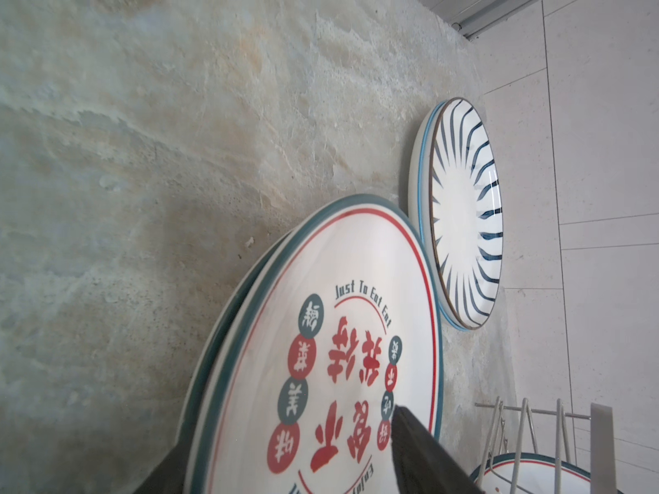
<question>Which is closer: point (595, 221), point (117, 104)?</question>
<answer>Point (117, 104)</answer>
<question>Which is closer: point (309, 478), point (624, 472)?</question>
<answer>Point (309, 478)</answer>
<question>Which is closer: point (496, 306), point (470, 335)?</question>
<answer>Point (470, 335)</answer>
